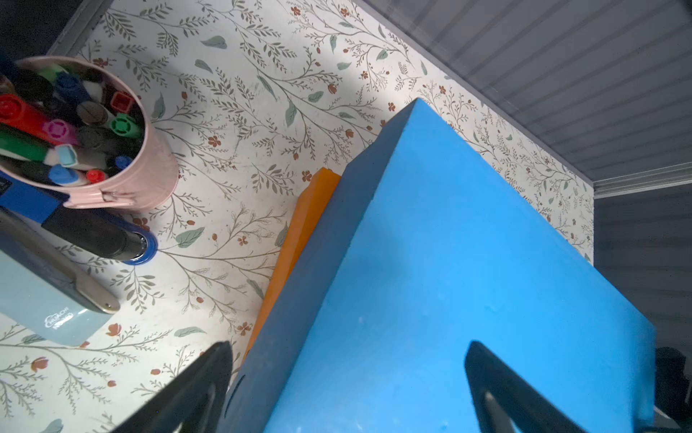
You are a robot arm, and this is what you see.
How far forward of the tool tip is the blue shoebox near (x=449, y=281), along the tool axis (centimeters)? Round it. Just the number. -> 6
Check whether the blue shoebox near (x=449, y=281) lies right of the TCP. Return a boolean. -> True
